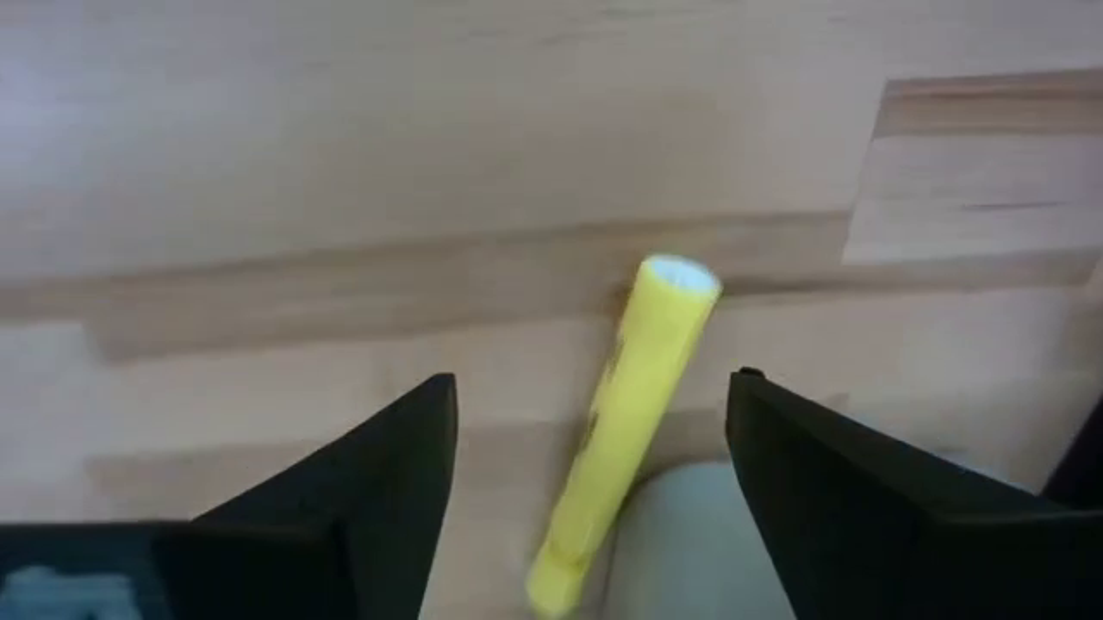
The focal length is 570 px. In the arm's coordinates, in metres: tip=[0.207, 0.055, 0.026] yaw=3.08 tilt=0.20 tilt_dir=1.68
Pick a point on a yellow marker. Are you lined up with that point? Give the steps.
Yellow marker: pixel (621, 431)
Going straight down, the gripper lands at: (585, 304)
Offset right in the picture ≈ 0.010 m
Offset up in the picture ≈ -0.032 m
Picture right, in the arm's axes = (cos(yaw), sin(yaw)) = (cos(3.08), sin(3.08)) = (-0.998, 0.062)
Picture up, in the arm's axes = (-sin(yaw), cos(yaw)) = (-0.062, -0.998)
Move = offset right · picture right + offset up · picture up = 0.010 · (-0.998, 0.062) + (-0.032) · (-0.062, -0.998) = (-0.008, 0.033) m
Goal = tip + move = (0.207, 0.055) + (-0.008, 0.033) = (0.199, 0.088) m
Distance to move = √((-0.008)² + 0.033²) = 0.034 m
Lined up (within 0.02 m)? 0.034 ≥ 0.02, so no
